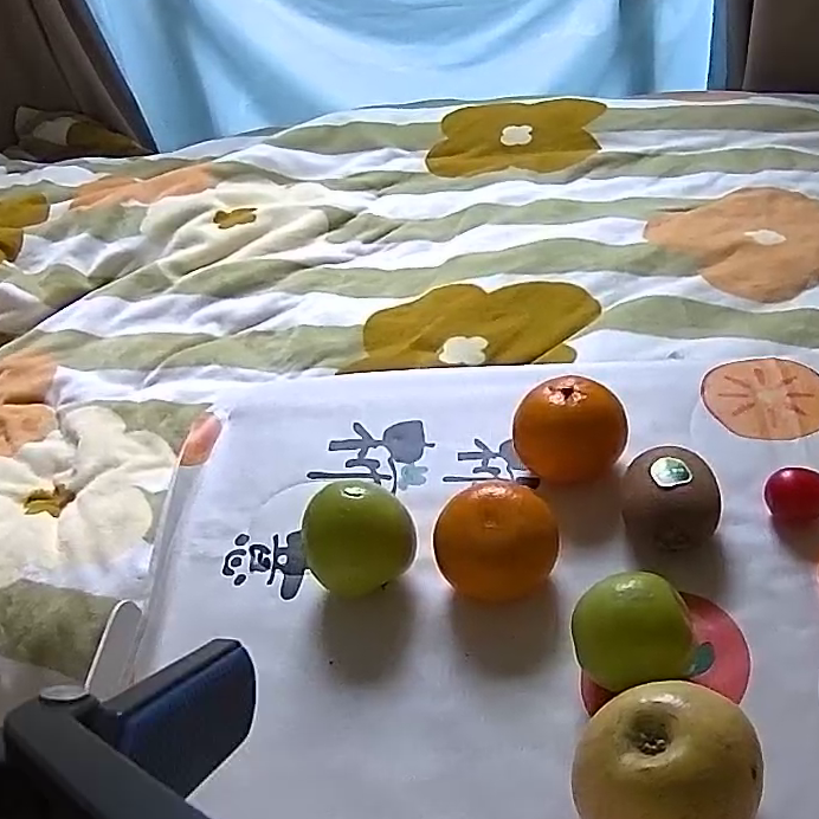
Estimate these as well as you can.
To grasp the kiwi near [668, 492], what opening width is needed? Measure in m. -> 0.048 m
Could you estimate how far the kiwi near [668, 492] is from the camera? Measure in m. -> 0.419 m
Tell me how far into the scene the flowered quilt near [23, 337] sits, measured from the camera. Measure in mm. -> 1012 mm
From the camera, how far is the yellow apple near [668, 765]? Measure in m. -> 0.284 m
